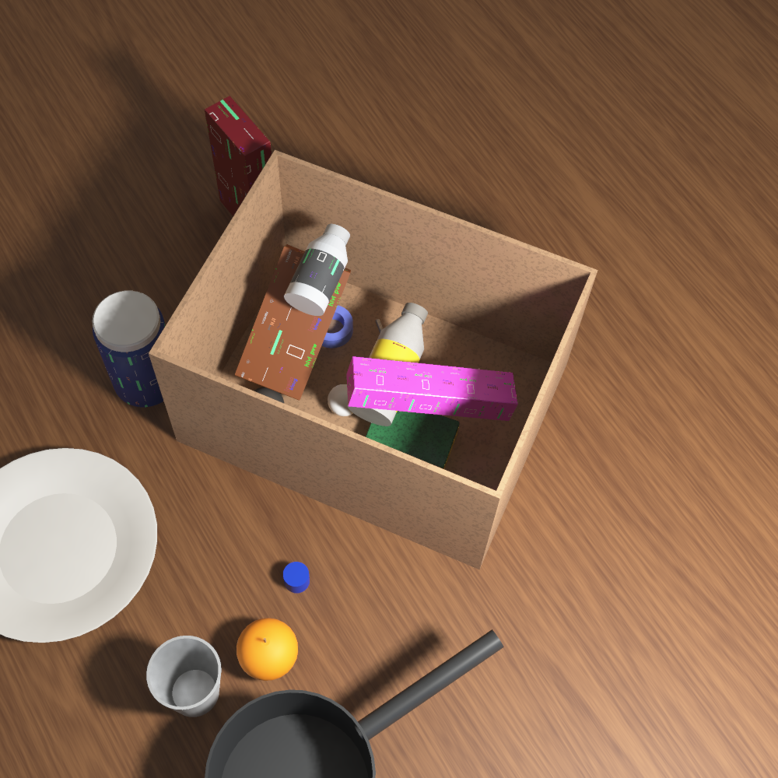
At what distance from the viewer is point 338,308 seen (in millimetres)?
1505

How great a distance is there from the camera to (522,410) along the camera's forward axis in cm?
146.5

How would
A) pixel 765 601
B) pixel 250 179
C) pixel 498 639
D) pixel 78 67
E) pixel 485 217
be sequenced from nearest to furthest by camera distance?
pixel 498 639, pixel 765 601, pixel 250 179, pixel 485 217, pixel 78 67

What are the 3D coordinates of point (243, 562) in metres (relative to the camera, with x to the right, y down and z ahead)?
(-0.169, 0.203, 1.367)

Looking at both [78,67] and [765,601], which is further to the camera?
[78,67]

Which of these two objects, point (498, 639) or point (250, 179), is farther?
point (250, 179)

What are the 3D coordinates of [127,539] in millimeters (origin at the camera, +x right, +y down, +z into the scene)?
(-305, 176, 1368)

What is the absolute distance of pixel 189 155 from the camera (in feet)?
5.379

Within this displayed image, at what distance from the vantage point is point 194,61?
5.641 ft

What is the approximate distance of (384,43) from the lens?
174.5 cm

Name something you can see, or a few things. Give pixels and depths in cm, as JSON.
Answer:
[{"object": "ball", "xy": [339, 401], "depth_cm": 142.4}, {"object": "bottle", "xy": [319, 271], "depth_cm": 133.9}]

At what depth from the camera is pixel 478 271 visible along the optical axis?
1.393 m

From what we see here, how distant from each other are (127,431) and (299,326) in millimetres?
251

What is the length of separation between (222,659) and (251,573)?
0.104m

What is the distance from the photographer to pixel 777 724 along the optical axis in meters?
1.296

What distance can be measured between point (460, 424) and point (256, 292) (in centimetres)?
30.8

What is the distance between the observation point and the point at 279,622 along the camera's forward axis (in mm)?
1288

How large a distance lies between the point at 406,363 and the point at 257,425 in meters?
0.195
